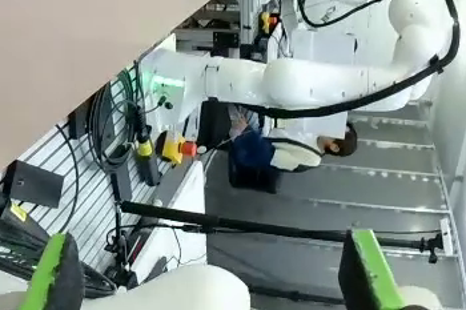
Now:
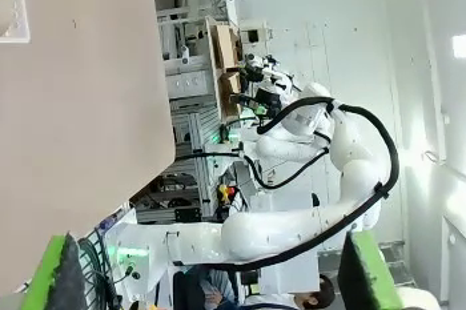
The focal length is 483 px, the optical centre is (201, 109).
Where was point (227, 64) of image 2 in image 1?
out of view
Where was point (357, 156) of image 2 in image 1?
[417, 20]
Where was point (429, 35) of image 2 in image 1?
out of view
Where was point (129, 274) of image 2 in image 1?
[162, 104]
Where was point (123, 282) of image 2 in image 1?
[154, 112]
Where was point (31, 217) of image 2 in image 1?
[62, 56]
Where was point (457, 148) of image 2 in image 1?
out of view
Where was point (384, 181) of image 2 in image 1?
[441, 55]
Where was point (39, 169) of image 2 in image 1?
[76, 1]
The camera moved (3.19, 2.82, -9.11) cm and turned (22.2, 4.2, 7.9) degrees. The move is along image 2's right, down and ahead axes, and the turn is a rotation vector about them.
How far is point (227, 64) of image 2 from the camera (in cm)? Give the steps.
In image 1: out of view, so can't triangulate
Estimated depth: about 281.9 cm
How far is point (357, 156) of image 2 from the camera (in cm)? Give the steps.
In image 1: (417, 20)
Lens distortion: too large to triangulate
Estimated depth: about 122.1 cm
